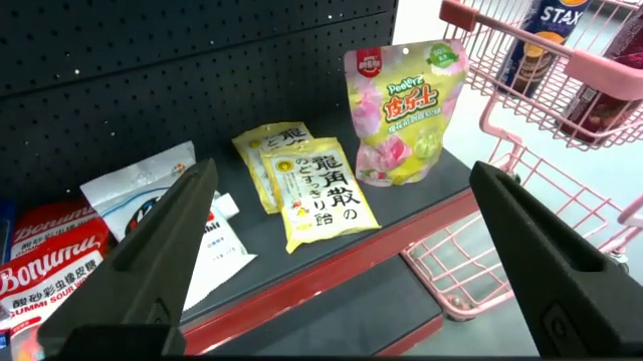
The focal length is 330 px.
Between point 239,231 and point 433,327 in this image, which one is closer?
point 239,231

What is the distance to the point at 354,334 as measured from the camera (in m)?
0.764

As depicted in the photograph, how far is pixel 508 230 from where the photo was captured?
0.335 feet

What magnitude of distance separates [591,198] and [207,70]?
4.764ft

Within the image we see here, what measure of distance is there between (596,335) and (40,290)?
485mm

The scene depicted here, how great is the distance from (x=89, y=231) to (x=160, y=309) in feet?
1.351

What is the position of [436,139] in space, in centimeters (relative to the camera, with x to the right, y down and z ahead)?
(17.8, -7.2, 50.0)

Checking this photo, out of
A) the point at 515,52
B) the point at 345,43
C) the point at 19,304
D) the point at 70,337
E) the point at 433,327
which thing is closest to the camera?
the point at 70,337

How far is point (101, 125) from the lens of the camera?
47.8cm

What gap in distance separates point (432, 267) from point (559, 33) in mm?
657

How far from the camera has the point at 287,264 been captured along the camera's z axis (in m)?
0.430

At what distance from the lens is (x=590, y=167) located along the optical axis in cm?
138.3

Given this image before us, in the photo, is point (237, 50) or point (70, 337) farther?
point (237, 50)

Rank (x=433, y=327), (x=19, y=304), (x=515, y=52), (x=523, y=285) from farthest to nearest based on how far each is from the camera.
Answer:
1. (x=433, y=327)
2. (x=515, y=52)
3. (x=19, y=304)
4. (x=523, y=285)

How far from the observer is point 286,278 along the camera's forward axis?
1.390 ft

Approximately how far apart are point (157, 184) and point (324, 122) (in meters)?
0.315

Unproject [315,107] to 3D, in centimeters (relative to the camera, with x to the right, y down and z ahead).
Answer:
(-0.8, -15.6, 64.5)

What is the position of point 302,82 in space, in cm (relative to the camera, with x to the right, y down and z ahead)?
(-3.1, -19.0, 59.6)

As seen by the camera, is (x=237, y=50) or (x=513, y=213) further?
(x=237, y=50)

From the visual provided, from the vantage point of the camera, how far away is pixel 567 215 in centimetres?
122.1

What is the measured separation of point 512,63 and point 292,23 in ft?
1.138

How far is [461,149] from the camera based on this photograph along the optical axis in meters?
1.380

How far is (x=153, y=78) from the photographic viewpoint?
472 mm
